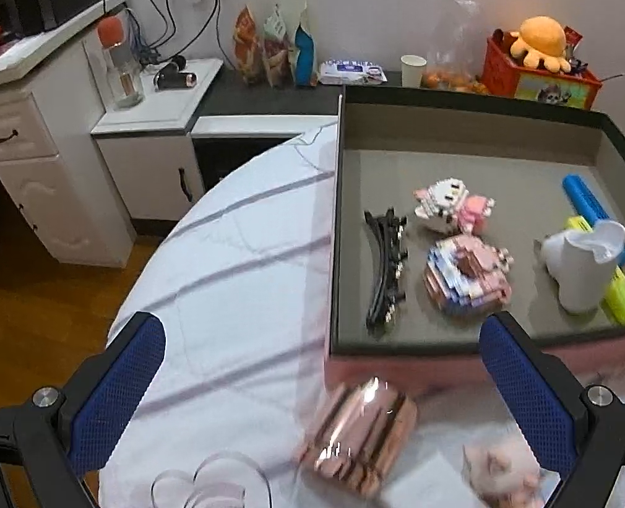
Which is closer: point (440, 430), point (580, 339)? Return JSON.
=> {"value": "point (580, 339)"}
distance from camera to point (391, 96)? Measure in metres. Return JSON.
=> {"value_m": 0.310}
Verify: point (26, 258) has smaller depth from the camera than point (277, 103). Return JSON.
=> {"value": false}
